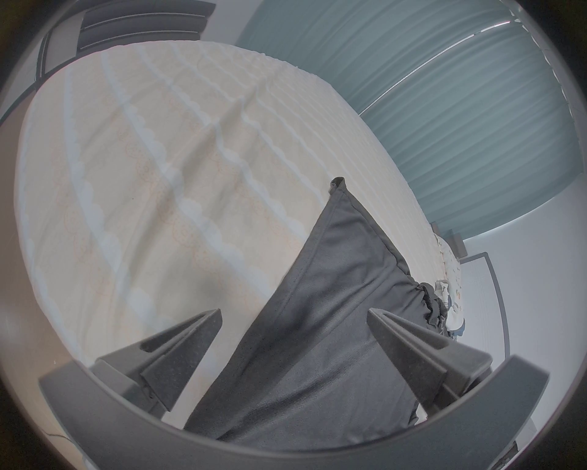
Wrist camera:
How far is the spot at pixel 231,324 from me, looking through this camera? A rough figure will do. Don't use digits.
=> eleven centimetres
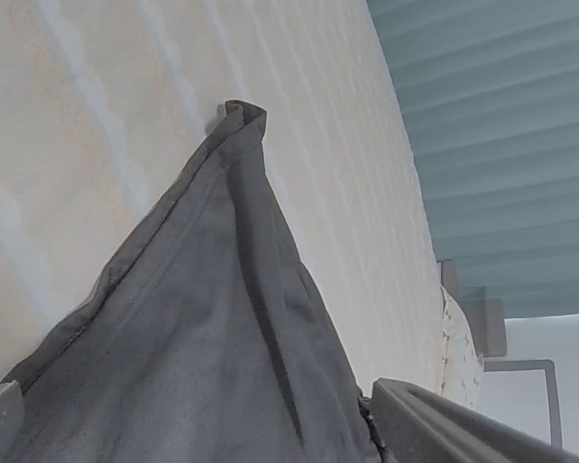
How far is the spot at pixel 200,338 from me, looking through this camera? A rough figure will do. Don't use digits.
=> twenty-two centimetres
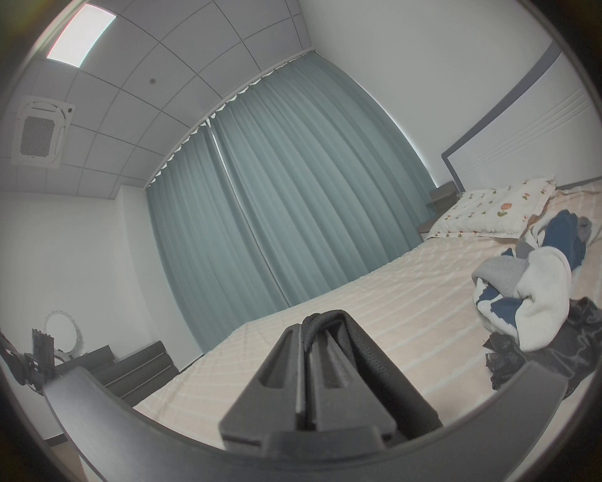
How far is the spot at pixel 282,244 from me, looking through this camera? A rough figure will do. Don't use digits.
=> one hundred forty-nine centimetres
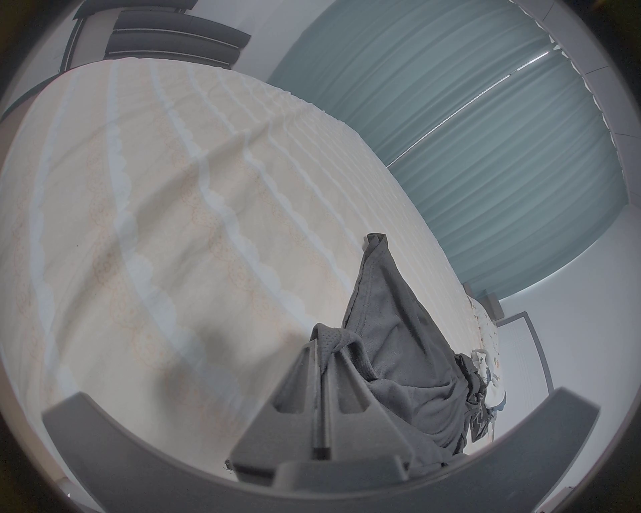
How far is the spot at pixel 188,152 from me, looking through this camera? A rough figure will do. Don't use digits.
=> thirteen centimetres
